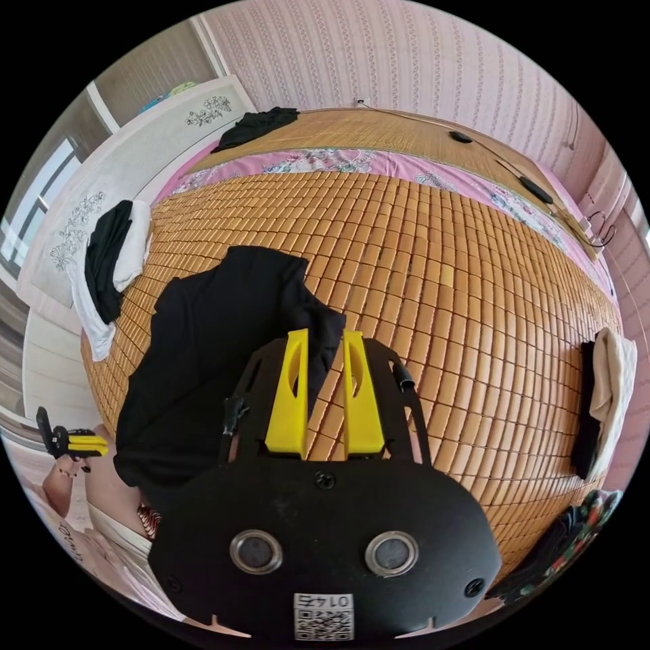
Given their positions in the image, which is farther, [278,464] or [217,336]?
[217,336]

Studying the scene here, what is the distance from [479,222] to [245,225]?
1.522 feet

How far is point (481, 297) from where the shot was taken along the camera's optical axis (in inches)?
8.39

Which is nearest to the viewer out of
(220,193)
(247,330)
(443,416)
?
(443,416)

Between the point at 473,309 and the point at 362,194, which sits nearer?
the point at 473,309

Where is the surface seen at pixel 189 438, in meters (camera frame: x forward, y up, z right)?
(0.208, -0.159, -0.200)

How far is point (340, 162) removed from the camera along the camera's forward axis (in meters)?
0.369

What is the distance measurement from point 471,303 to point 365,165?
1.307 feet

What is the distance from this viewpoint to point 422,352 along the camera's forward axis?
0.206m

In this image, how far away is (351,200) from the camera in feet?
1.000

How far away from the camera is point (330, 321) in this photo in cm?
22.7

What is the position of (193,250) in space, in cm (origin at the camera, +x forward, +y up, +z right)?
(33.9, 17.8, -29.5)

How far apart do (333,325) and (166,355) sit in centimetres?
29.3

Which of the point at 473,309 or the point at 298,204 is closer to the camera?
the point at 473,309

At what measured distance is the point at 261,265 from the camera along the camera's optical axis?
269 millimetres

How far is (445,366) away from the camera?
0.196 meters

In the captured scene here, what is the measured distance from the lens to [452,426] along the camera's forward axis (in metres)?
0.172

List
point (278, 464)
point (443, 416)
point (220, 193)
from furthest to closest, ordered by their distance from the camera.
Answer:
1. point (220, 193)
2. point (443, 416)
3. point (278, 464)

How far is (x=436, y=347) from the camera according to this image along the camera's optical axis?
0.673 ft

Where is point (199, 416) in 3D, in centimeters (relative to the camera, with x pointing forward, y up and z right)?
(22.0, -12.3, -18.1)

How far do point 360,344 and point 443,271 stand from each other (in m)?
0.218

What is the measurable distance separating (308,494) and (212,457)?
0.251 meters

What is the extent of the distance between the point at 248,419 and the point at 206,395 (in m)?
0.224
